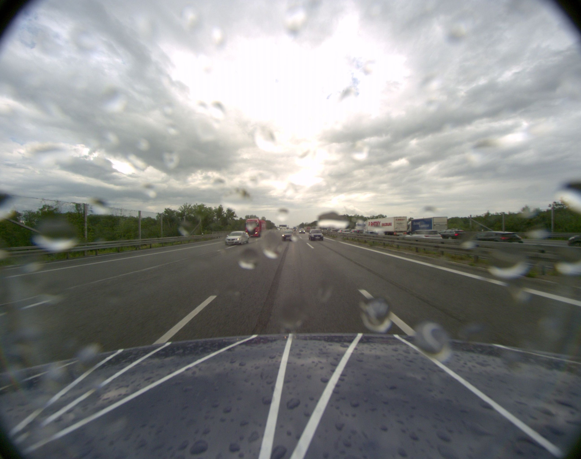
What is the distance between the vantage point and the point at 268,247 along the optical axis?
60.8ft

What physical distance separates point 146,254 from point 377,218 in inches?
1740

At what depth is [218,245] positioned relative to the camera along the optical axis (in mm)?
23134

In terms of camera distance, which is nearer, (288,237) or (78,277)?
(78,277)

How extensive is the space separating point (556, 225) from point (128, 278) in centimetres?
4461

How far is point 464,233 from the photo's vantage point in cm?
2460

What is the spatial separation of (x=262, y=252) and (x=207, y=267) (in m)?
5.91

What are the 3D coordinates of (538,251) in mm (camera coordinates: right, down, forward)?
(6849, 550, 5648)

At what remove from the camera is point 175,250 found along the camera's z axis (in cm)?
1780

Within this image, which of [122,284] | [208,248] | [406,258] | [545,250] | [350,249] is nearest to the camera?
[545,250]

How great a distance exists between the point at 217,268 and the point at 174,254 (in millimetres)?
7815

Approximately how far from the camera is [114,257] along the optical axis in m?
14.3

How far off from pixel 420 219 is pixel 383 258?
34039 millimetres

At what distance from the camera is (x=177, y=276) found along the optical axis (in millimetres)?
7655

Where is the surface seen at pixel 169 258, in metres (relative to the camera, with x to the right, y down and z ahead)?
(-7.64, 1.67, 12.73)

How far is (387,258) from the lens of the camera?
35.1 ft

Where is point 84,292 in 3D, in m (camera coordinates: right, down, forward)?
(-5.92, 1.74, 5.83)

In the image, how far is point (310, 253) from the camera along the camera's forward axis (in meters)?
13.2

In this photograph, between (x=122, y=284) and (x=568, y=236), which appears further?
(x=568, y=236)

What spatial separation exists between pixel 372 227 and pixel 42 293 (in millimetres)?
51710

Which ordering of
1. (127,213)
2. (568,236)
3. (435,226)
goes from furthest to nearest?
(435,226) → (568,236) → (127,213)

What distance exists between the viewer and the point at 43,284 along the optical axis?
6.95 m
